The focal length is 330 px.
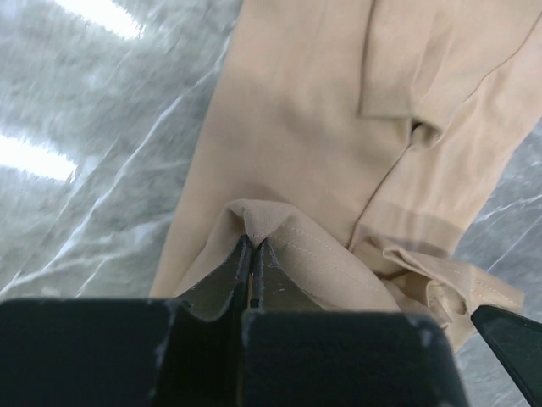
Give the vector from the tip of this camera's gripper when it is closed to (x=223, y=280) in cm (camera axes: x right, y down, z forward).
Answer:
(-0.7, 0.4, -5.4)

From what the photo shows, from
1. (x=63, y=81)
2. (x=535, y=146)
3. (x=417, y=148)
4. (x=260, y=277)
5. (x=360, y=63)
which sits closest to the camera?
(x=260, y=277)

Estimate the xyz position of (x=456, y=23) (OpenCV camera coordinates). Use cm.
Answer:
(10.1, -9.8, 17.7)

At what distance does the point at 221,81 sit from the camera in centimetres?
16.4

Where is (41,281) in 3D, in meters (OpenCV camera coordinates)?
(-0.118, 0.039, 0.168)

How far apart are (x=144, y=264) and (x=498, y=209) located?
28.0 cm

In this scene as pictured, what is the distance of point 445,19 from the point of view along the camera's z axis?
173 mm

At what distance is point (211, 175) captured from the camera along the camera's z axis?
0.179 meters

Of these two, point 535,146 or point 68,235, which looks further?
point 535,146

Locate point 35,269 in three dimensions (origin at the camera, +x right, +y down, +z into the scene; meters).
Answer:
(-0.118, 0.032, 0.165)

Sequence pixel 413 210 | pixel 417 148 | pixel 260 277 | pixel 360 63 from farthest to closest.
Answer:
pixel 413 210 > pixel 417 148 > pixel 360 63 > pixel 260 277

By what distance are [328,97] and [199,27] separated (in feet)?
0.253

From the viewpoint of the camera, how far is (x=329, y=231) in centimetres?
22.1

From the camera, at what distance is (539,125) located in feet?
0.842

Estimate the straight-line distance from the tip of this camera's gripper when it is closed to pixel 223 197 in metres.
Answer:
0.048

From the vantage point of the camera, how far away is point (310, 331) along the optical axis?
32mm

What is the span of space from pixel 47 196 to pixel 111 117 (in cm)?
4.8

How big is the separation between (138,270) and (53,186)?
6.1 cm

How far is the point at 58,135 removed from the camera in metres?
0.148

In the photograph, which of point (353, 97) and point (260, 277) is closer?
point (260, 277)

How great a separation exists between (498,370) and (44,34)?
0.514 meters

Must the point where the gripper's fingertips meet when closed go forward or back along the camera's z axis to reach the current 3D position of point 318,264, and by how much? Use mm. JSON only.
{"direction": "forward", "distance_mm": 20}

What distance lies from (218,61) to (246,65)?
1.4 centimetres

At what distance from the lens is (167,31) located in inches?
5.82

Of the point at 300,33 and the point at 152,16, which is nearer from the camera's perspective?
the point at 152,16

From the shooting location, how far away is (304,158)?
0.195m

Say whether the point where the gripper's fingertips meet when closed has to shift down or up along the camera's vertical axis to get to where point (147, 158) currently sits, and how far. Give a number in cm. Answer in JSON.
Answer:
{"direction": "up", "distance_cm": 4.1}
